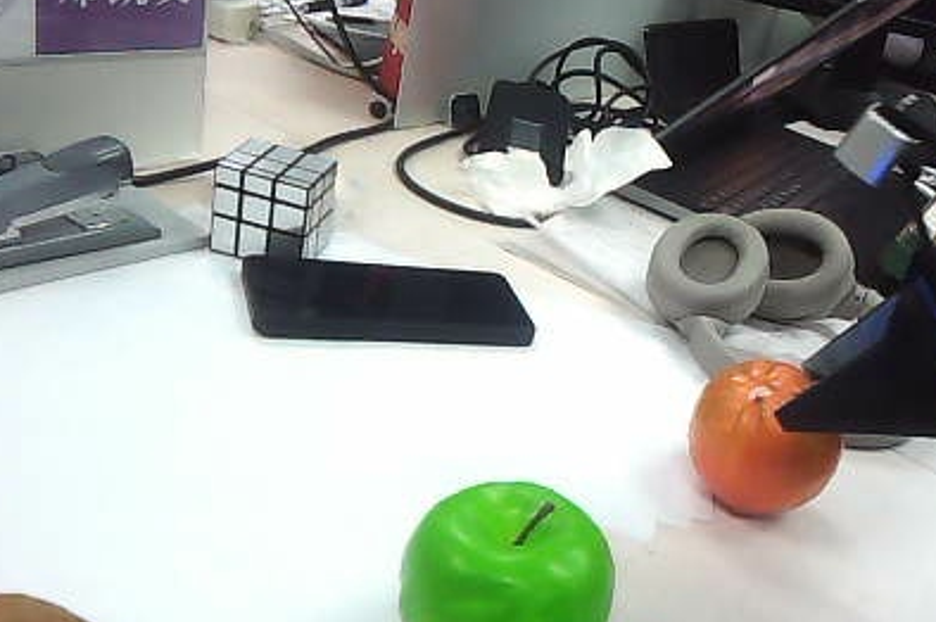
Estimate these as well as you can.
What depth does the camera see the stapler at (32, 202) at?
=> Approximately 586 mm
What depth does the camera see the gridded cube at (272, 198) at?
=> Approximately 646 mm
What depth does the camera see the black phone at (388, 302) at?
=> Approximately 638 mm
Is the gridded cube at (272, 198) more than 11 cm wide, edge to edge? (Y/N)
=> N
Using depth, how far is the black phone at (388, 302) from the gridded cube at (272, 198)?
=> Approximately 95 mm
